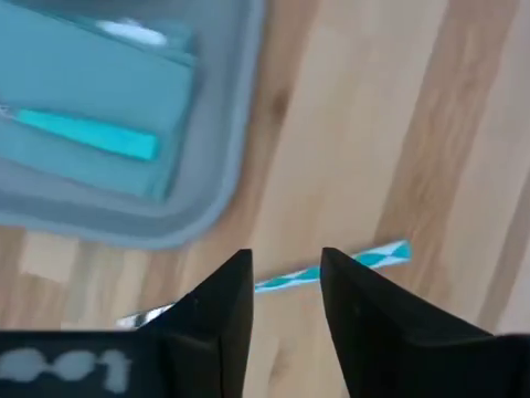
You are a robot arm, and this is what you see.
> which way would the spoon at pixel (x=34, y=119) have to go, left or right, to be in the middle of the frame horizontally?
Right.
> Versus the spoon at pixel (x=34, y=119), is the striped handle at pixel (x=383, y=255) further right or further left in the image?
Right.
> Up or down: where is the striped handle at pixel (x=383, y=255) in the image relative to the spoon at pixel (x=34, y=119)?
Down.
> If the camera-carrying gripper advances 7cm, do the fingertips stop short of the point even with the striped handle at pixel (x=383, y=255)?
Yes.
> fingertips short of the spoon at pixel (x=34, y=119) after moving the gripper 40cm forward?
No.
